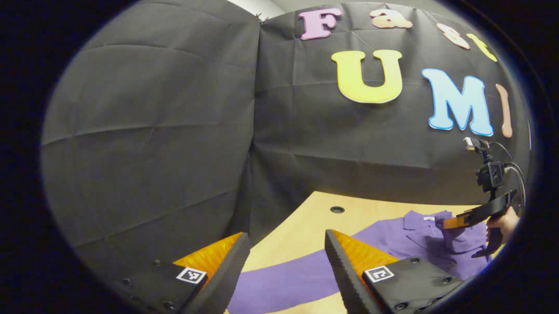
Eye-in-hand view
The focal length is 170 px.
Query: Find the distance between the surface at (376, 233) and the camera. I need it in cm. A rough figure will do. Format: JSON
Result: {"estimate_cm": 41}
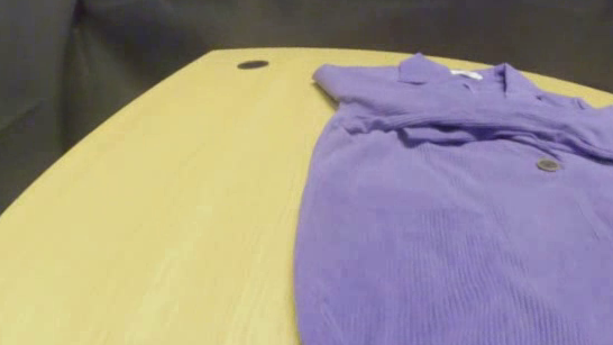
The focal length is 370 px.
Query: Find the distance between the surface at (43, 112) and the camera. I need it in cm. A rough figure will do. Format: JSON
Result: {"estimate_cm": 79}
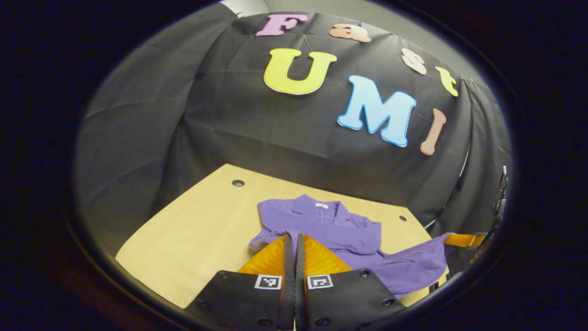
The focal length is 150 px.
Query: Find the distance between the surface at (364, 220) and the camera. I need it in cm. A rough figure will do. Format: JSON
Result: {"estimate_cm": 54}
